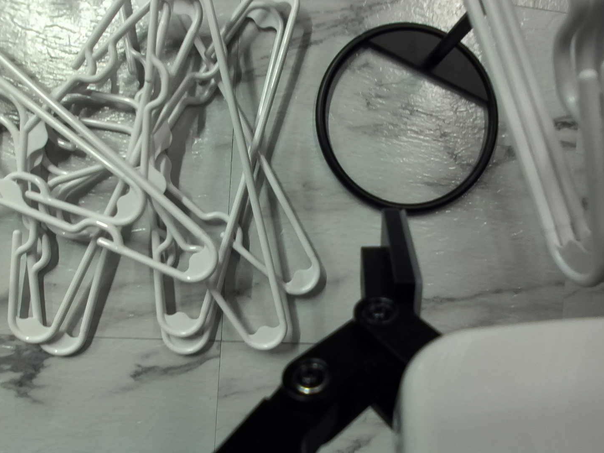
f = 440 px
distance the point at x=79, y=134 and the point at x=161, y=62
A. 0.089 m B. 0.174 m
A
From the camera, how far is the point at x=79, y=134?
A. 0.363 m B. 0.216 m
A
Say how far the point at x=428, y=310 is from the point at x=498, y=220.
A. 0.176 m B. 0.037 m C. 0.104 m D. 0.062 m
C
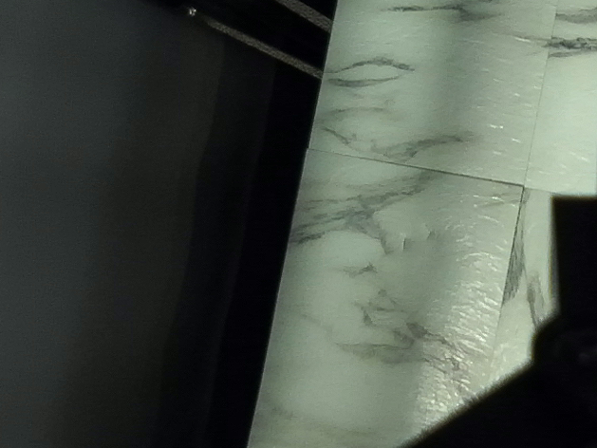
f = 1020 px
distance the point at x=26, y=102 and the point at x=386, y=119
A. 0.224 m B. 0.328 m
A
From the camera, how far is the point at x=478, y=201?
A. 0.309 m B. 1.029 m C. 0.462 m D. 0.689 m
D
Say how far the point at x=303, y=74 is from the point at x=218, y=93.
A. 0.089 m B. 0.035 m C. 0.056 m D. 0.141 m
A
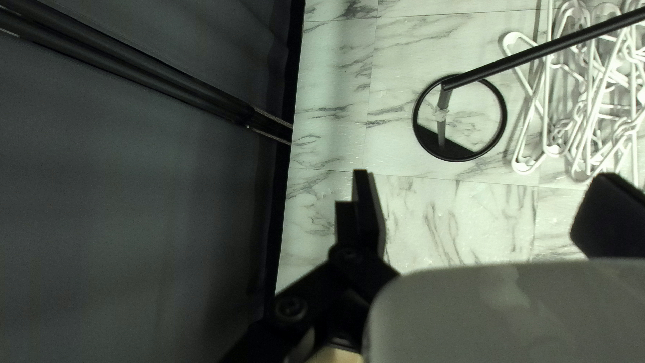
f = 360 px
distance the point at x=541, y=171 and the point at x=33, y=144
A. 0.232 m B. 0.411 m C. 0.726 m D. 0.131 m
C
From the camera, how far is the point at x=534, y=319?
A. 0.071 m B. 0.037 m C. 0.019 m D. 0.010 m
A
Say how far the point at x=534, y=319 is from the point at x=404, y=326. Report lengths in metres.
0.025 m
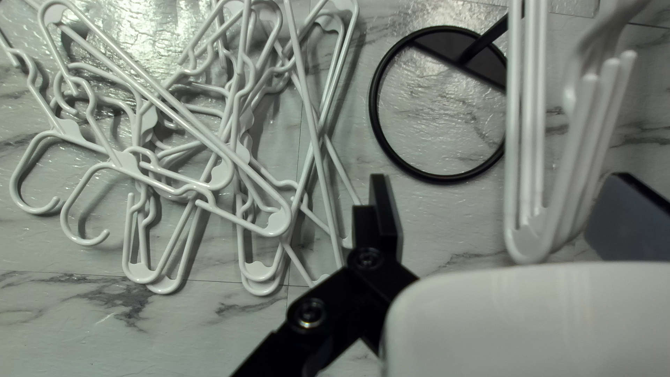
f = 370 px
distance the point at x=322, y=151 and the point at x=629, y=223
A. 0.191 m B. 0.279 m C. 0.131 m
B
From the camera, how far is the point at x=240, y=92?
A. 0.573 m B. 0.344 m
B
Say how far the point at x=26, y=341 is from the point at x=240, y=92.
A. 0.311 m B. 0.618 m
A
